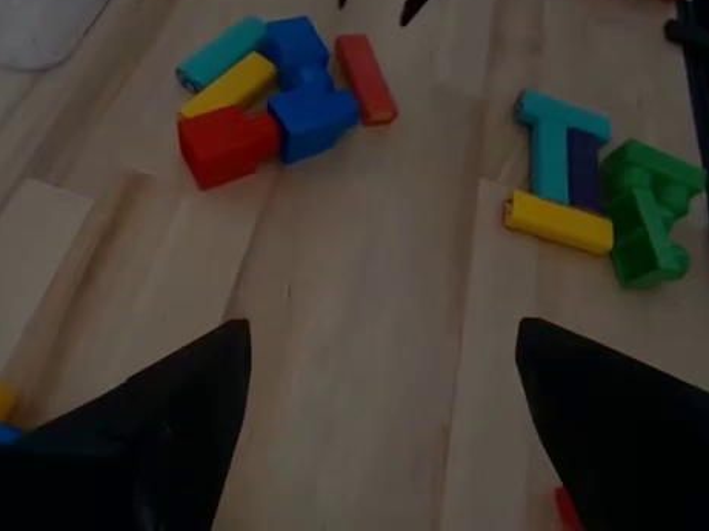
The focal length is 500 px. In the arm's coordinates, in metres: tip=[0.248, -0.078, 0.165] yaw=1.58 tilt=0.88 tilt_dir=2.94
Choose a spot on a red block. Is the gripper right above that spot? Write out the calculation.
Red block: at (352, 48)
Spot straight below the gripper: (282, 454)
Error right in the picture ~ 0.030 m
Error up in the picture ~ 0.281 m
Picture right, in the arm's axes = (cos(yaw), sin(yaw)) = (cos(1.58), sin(1.58)) = (-0.009, 1.000)
Picture up, in the arm's axes = (-sin(yaw), cos(yaw)) = (-1.000, -0.009)
Move = error right * picture right + error up * picture up = 0.030 * (-0.009, 1.000) + 0.281 * (-1.000, -0.009) = (-0.281, 0.027) m
Goal = tip + move = (0.248, -0.078) + (-0.281, 0.027) = (-0.033, -0.051) m
Distance to move = sqrt((-0.281)**2 + 0.027**2) = 0.282 m
Lined up (within 0.02 m)? 0.282 >= 0.02, so no
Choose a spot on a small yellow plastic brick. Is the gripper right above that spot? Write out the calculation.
Small yellow plastic brick: at (542, 217)
Spot straight below the gripper: (282, 454)
Error right in the picture ~ 0.164 m
Error up in the picture ~ 0.154 m
Picture right, in the arm's axes = (cos(yaw), sin(yaw)) = (cos(1.58), sin(1.58)) = (-0.009, 1.000)
Picture up, in the arm's axes = (-sin(yaw), cos(yaw)) = (-1.000, -0.009)
Move = error right * picture right + error up * picture up = 0.164 * (-0.009, 1.000) + 0.154 * (-1.000, -0.009) = (-0.155, 0.163) m
Goal = tip + move = (0.248, -0.078) + (-0.155, 0.163) = (0.093, 0.085) m
Distance to move = sqrt((-0.155)**2 + 0.163**2) = 0.225 m
Lined up (within 0.02 m)? 0.225 >= 0.02, so no
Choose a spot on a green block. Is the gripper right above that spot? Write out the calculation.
Green block: at (654, 183)
Spot straight below the gripper: (282, 454)
Error right in the picture ~ 0.257 m
Error up in the picture ~ 0.190 m
Picture right, in the arm's axes = (cos(yaw), sin(yaw)) = (cos(1.58), sin(1.58)) = (-0.009, 1.000)
Picture up, in the arm's axes = (-sin(yaw), cos(yaw)) = (-1.000, -0.009)
Move = error right * picture right + error up * picture up = 0.257 * (-0.009, 1.000) + 0.190 * (-1.000, -0.009) = (-0.192, 0.255) m
Goal = tip + move = (0.248, -0.078) + (-0.192, 0.255) = (0.056, 0.177) m
Distance to move = sqrt((-0.192)**2 + 0.255**2) = 0.319 m
Lined up (within 0.02 m)? 0.319 >= 0.02, so no
